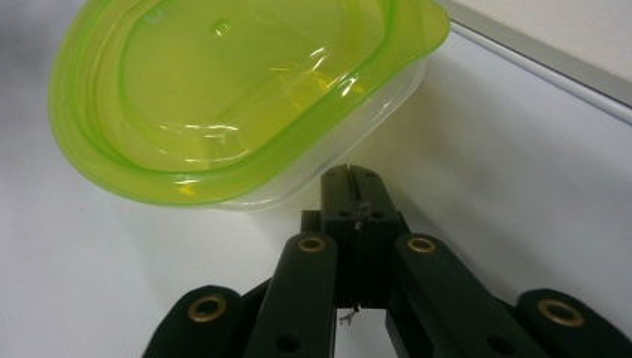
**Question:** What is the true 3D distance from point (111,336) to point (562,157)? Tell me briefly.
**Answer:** The vector from point (111,336) to point (562,157) has a length of 18 centimeters.

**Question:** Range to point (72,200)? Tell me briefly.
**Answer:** Point (72,200) lies at roughly 15 centimeters from the camera.

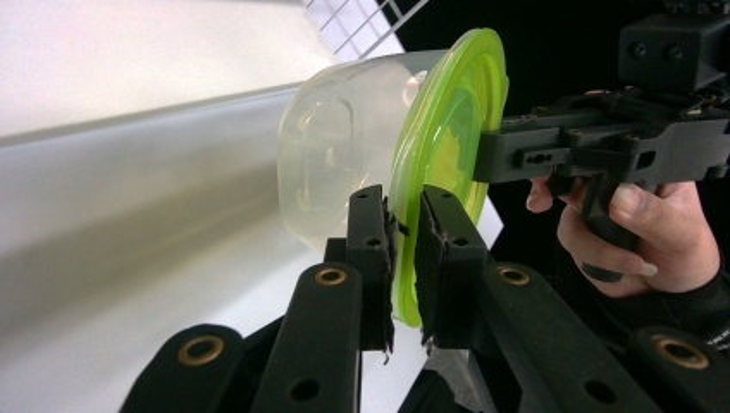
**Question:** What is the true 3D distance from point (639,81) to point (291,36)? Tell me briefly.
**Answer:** The vector from point (639,81) to point (291,36) has a length of 26 centimeters.

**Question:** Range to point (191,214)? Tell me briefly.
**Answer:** Point (191,214) lies at roughly 22 centimeters from the camera.

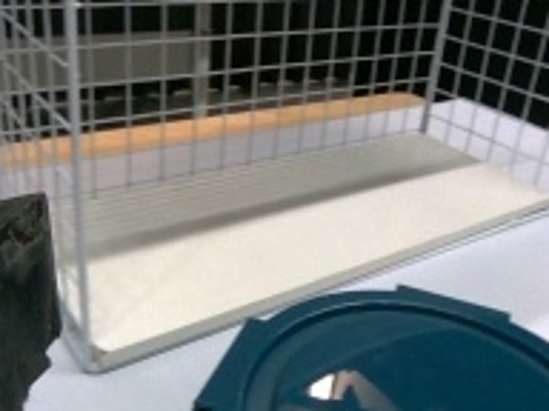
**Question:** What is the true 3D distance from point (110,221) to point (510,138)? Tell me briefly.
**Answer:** The vector from point (110,221) to point (510,138) has a length of 45 centimeters.

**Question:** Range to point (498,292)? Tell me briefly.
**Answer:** Point (498,292) lies at roughly 40 centimeters from the camera.

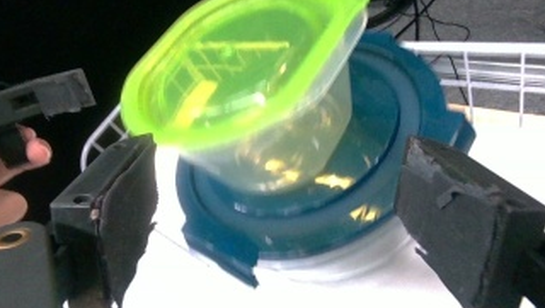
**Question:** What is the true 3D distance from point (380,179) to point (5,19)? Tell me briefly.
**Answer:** The vector from point (380,179) to point (5,19) has a length of 109 centimeters.

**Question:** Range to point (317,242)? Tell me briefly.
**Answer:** Point (317,242) lies at roughly 16 centimeters from the camera.

